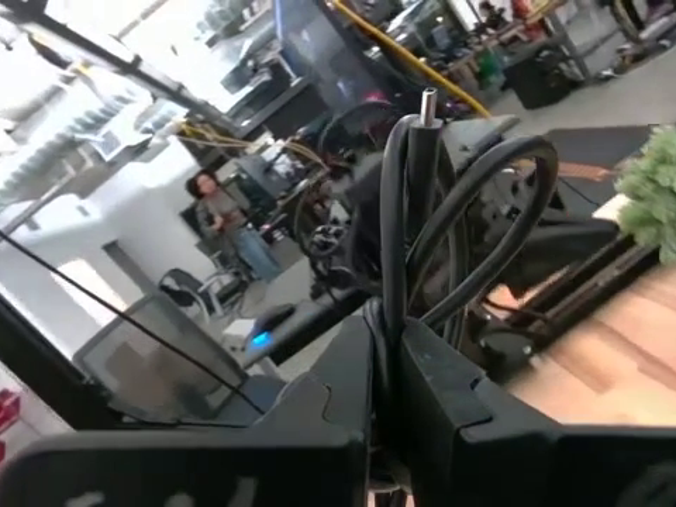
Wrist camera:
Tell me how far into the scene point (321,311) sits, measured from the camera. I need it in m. ~0.958 m.
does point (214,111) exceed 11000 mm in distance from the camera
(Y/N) N.
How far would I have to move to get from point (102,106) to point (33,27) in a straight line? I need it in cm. ~243.9 cm.
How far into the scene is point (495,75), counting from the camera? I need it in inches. ~205.2 in.
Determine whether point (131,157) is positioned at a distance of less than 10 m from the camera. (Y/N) Y.
